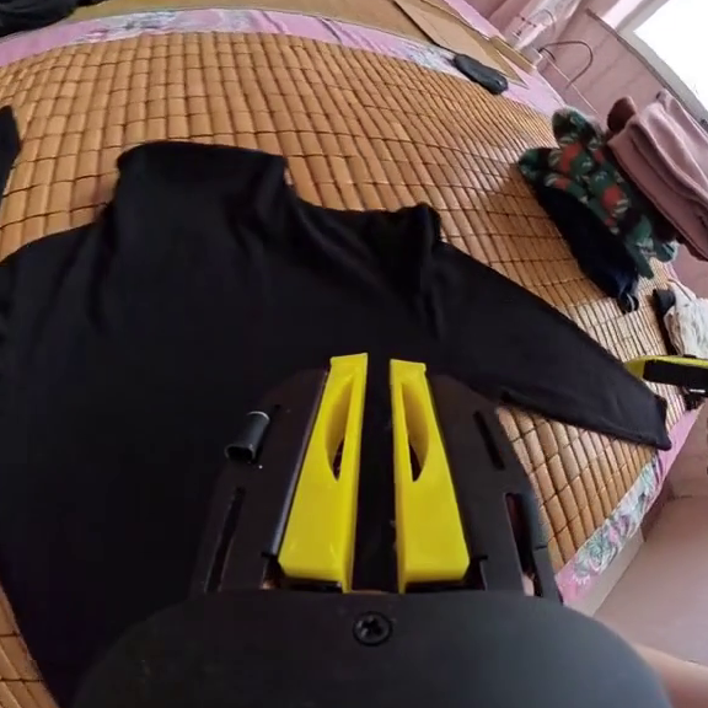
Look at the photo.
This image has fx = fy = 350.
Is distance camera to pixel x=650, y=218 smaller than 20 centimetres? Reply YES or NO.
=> NO
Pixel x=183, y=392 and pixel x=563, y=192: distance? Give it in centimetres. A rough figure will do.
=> 71
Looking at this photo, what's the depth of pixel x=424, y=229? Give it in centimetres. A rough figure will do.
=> 38
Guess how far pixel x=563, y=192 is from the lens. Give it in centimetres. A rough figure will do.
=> 56
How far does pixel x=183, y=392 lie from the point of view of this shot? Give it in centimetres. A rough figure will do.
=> 27
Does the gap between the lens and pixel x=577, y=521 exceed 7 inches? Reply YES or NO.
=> YES
